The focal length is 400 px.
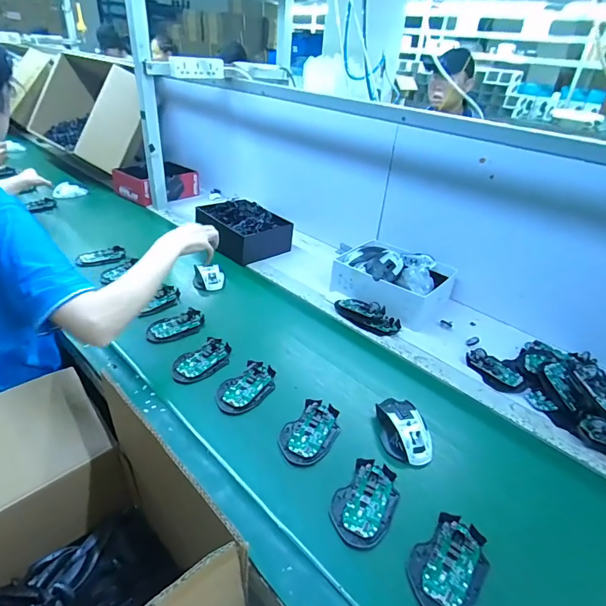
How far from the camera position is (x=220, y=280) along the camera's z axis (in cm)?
94.5

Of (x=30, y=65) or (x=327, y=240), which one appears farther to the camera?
(x=30, y=65)

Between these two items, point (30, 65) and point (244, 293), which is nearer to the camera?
point (244, 293)

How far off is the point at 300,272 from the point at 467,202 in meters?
0.439

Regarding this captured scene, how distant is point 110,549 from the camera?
68.4cm

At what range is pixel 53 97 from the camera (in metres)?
1.772

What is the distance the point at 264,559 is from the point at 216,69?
4.234ft

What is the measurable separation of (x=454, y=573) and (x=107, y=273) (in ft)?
2.946

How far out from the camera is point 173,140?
1557 mm

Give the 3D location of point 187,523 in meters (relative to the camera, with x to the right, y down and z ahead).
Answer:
(-0.177, 0.336, 0.603)

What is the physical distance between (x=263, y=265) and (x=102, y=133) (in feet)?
2.880

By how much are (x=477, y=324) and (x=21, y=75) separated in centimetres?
236.3

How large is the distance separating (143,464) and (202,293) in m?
0.400

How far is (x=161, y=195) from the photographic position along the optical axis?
1.297 meters

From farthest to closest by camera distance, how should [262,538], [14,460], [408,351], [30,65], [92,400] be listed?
[30,65] → [408,351] → [92,400] → [14,460] → [262,538]

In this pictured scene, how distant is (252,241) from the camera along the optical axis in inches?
41.09

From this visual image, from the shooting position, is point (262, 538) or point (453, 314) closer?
point (262, 538)

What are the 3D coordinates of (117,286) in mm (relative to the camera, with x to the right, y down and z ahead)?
(-304, -27, 647)

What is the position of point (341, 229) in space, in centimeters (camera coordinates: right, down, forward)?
(11.9, -22.5, 121.3)

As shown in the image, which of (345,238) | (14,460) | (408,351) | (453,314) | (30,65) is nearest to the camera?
(14,460)

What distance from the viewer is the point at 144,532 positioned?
70.8cm

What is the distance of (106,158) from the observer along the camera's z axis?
1.429 meters

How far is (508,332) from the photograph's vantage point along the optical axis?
2.852 feet
